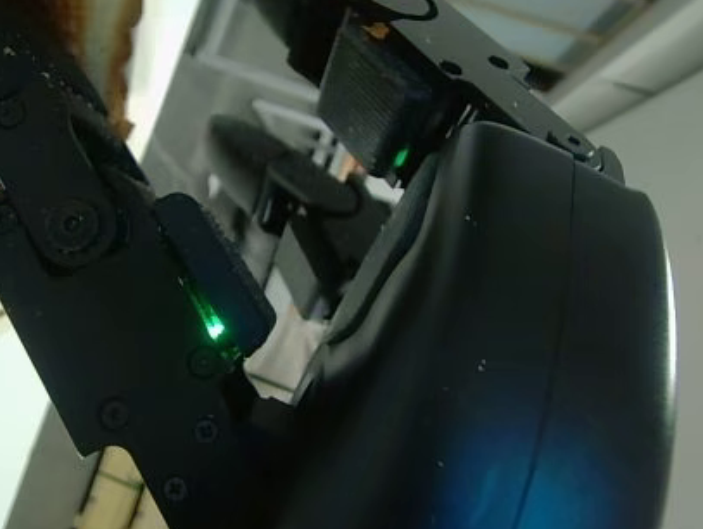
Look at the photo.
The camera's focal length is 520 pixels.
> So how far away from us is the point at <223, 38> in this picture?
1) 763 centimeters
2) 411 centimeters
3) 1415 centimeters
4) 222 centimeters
4) 222 centimeters
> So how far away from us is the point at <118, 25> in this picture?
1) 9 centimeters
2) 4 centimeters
1) 9 centimeters
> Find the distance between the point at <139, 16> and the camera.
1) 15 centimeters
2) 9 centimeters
2) 9 centimeters
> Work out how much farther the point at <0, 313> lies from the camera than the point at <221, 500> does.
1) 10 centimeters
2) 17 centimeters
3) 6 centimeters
3) 6 centimeters
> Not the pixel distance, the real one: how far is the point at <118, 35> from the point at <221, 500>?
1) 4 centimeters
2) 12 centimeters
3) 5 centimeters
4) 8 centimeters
4) 8 centimeters
